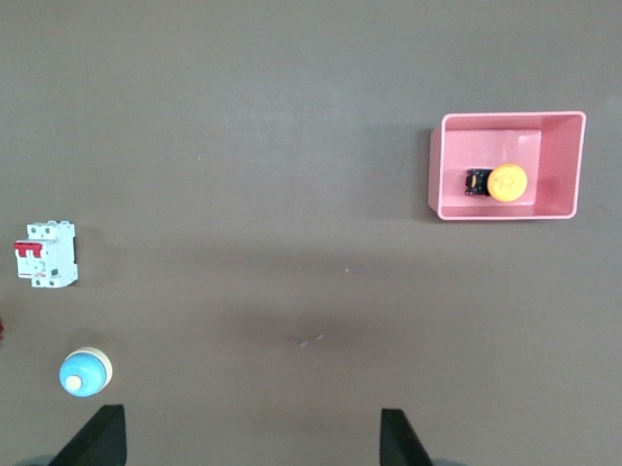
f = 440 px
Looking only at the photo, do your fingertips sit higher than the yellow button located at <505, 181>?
no
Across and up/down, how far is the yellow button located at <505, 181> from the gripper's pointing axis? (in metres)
0.238 metres to the right / 0.108 metres up
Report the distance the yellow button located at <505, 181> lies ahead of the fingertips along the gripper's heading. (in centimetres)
28.9 centimetres
